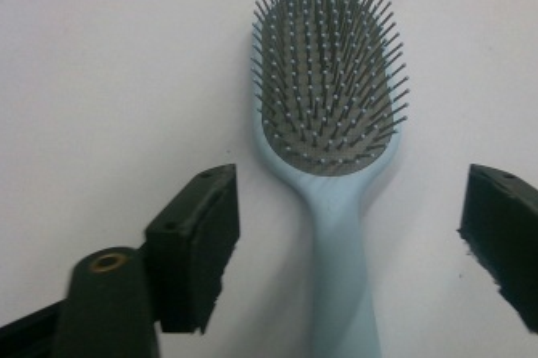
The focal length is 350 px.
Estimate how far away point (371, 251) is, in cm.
16.4
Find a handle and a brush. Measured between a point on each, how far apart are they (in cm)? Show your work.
Handle: at (342, 323), depth ≈ 14.4 cm
Brush: at (330, 106), depth ≈ 16.3 cm
Gap across the image ≈ 9.3 cm
Depth gap = 16.3 − 14.4 = 1.9 cm
Straight-line distance = √(gap across the image² + depth gap²) = √(9.3² + 1.9²) = 9.5 cm
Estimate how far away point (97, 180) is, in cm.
16.9
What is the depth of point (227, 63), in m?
0.195
